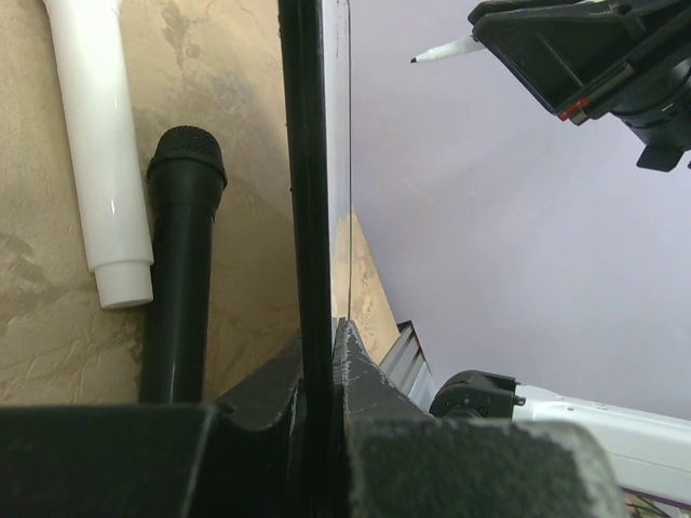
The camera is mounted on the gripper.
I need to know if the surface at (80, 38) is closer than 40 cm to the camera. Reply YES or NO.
YES
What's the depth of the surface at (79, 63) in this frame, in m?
about 0.224 m
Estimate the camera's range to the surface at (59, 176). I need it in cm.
about 22.2 cm
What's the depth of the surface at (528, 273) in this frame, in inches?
about 24.4 in
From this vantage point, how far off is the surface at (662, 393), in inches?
about 23.3 in
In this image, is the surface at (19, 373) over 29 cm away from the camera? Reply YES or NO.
NO
